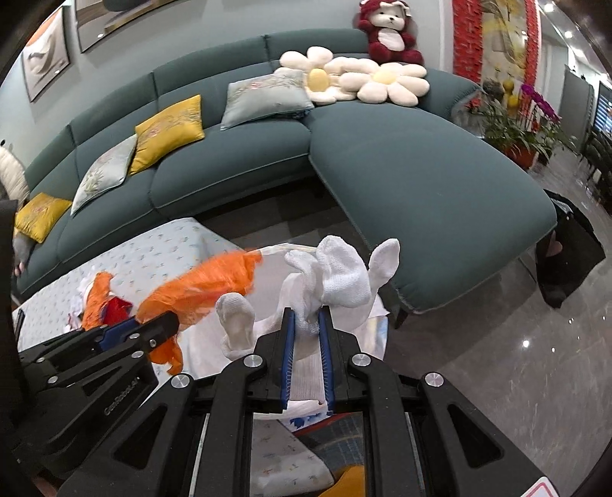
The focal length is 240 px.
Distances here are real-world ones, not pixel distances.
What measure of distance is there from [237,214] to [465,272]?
1.05 metres

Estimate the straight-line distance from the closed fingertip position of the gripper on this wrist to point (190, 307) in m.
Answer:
0.09

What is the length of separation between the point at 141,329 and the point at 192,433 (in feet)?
0.30

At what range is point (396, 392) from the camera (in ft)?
0.20

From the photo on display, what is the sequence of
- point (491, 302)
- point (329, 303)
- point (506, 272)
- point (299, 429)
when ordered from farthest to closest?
point (506, 272) > point (491, 302) > point (299, 429) > point (329, 303)

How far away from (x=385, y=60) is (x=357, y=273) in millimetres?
1690

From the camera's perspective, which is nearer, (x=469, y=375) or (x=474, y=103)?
(x=469, y=375)

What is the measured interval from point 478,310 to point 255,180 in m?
1.01

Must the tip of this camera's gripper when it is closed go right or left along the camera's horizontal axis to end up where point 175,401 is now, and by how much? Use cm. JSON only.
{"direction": "left", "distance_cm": 4.2}

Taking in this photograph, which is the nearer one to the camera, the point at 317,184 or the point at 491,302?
the point at 491,302

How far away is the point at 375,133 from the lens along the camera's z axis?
2.430 feet

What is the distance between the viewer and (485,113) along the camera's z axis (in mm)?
1016

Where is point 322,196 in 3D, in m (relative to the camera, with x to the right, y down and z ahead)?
(0.077, -0.313, 1.188)

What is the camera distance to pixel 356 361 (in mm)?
77

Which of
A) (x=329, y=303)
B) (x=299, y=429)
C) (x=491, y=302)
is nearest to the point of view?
(x=329, y=303)

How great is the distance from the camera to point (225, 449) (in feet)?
0.14

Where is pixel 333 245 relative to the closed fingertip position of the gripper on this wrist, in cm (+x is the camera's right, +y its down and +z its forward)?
(1.4, -4.3, 0.5)

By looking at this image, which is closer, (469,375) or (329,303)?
(329,303)

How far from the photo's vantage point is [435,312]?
2.421 ft

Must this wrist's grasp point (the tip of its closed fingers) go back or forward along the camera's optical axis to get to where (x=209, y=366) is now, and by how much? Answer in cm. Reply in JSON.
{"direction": "forward", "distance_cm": 13.1}

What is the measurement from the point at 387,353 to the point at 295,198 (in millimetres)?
856

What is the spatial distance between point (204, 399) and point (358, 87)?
1.39 meters

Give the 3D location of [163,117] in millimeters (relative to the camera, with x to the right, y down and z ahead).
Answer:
(-735, -712, 888)

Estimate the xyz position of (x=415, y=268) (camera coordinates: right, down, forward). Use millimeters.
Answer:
(220, 23, 448)

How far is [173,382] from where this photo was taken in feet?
0.20

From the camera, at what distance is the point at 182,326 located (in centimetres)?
15.6

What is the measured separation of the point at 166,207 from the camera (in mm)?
826
